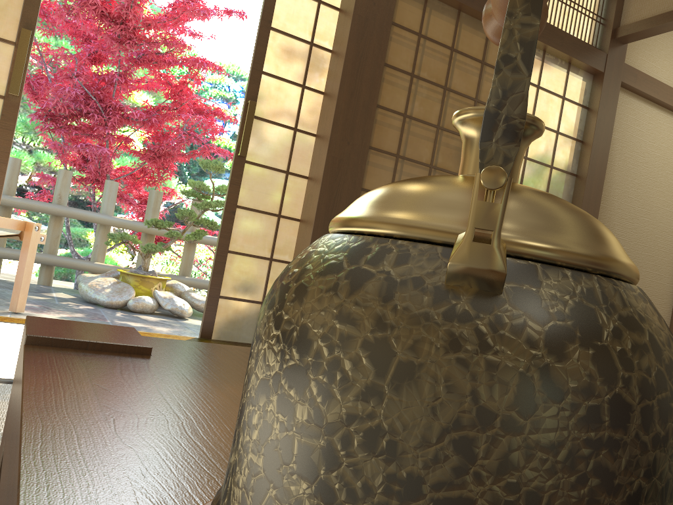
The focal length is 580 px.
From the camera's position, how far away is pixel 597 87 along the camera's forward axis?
421 cm

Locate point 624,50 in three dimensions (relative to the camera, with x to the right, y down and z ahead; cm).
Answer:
(210, -148, 426)

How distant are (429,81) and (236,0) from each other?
685 centimetres

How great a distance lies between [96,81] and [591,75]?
4.45 m

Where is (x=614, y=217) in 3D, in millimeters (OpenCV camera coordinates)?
(2109, -262, 4426)

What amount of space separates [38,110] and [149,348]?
563 centimetres

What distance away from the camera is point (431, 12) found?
356 centimetres

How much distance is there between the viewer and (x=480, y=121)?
24 cm

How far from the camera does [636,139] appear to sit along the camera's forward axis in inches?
177

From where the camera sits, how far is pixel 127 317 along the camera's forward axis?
404 cm

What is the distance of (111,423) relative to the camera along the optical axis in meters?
0.41

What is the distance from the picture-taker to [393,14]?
10.9 feet

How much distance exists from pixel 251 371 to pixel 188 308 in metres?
4.45

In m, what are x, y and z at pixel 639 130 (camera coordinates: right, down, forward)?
(2.35, -0.94, 4.51)

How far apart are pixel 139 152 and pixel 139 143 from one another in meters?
3.12

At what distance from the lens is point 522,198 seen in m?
0.20

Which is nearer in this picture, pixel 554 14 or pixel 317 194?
pixel 317 194

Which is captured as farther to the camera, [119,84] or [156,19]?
[119,84]

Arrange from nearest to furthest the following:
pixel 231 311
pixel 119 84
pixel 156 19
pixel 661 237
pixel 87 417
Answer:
pixel 87 417, pixel 231 311, pixel 661 237, pixel 156 19, pixel 119 84

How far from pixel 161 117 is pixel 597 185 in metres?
4.08

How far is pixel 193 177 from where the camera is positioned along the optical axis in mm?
9208

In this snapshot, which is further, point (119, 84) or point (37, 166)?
point (37, 166)

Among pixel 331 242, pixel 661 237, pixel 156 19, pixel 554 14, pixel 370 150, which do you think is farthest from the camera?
pixel 156 19
